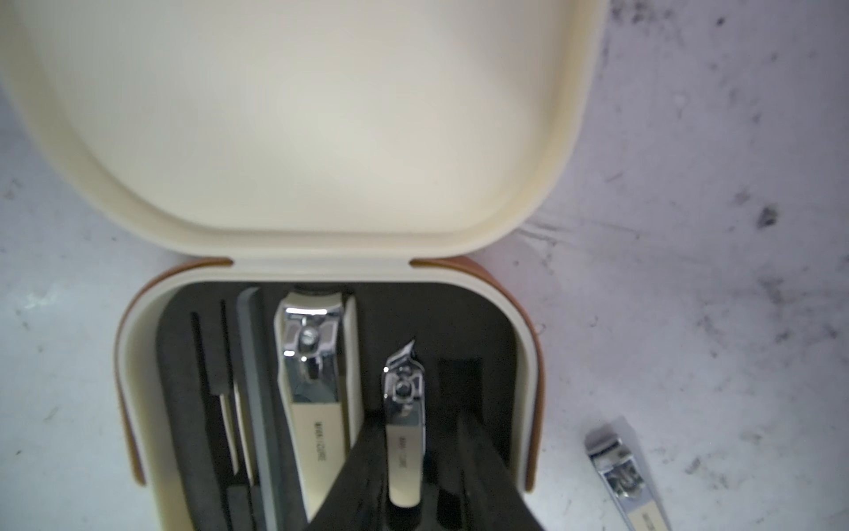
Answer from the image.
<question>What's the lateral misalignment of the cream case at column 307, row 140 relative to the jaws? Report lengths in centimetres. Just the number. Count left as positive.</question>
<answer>2.4</answer>
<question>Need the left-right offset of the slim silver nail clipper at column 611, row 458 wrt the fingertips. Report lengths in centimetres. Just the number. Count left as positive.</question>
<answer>-6.5</answer>
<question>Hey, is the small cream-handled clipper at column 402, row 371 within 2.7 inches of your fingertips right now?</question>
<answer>Yes.</answer>
